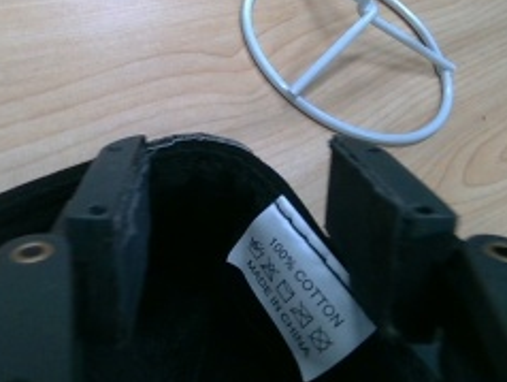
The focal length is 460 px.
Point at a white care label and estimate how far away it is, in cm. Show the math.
Position in the image: (299, 287)
Edges: (256, 218), (344, 357)
Apparent size = √((344 - 256)² + (357 - 218)²) = 165 px
True size ≈ 3.4 cm
Distance from the camera = focal length · true size / apparent size = 460 · 3.4 / 165 = 9.5 cm
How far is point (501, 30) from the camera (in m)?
0.336
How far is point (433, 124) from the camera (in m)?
0.256
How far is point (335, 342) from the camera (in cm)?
8.6
